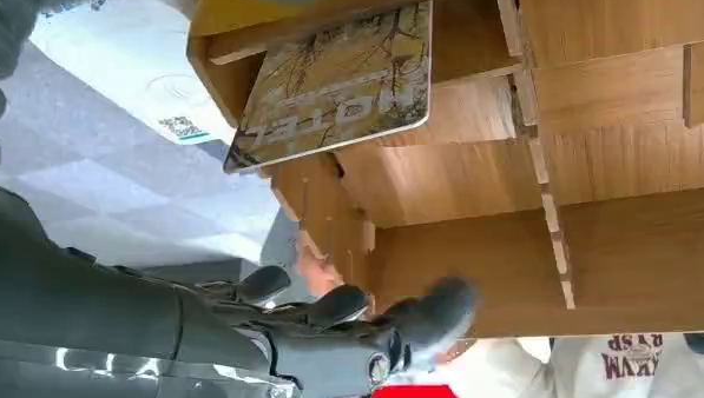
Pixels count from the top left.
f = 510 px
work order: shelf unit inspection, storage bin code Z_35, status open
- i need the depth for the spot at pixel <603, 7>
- Roughly 5.9 inches
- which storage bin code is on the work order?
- the storage bin code is Z_35.
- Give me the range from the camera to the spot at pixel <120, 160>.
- Roughly 84.8 inches
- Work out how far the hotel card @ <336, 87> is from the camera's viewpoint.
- Roughly 5.1 inches
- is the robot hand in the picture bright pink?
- no, it's dark grey and black
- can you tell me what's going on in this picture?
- a dark robotic hand is reaching by a wooden shelf with compartments, where a card with a tree picture is sticking out, and a person in a light top with lettering is partly in view.
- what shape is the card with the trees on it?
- it's a rectangle with rounded corners.
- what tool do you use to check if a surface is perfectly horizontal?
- a spirit level
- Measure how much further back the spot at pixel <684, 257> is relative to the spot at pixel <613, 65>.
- Roughly 1.6 inches
